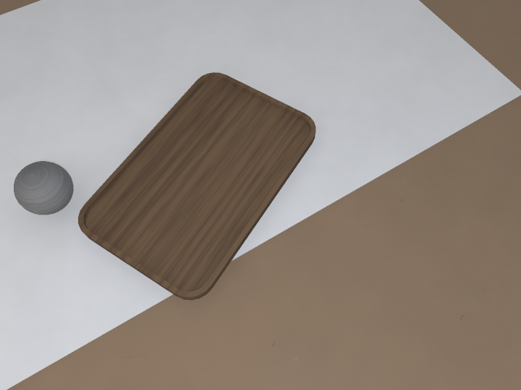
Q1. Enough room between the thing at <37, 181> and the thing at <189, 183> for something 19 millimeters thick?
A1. nope

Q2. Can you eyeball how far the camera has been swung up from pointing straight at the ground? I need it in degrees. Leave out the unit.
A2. 27

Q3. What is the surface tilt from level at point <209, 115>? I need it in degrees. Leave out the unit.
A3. 0

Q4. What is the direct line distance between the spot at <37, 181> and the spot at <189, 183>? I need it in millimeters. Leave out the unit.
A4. 129

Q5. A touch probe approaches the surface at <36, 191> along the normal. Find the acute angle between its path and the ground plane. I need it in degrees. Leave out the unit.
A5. 54

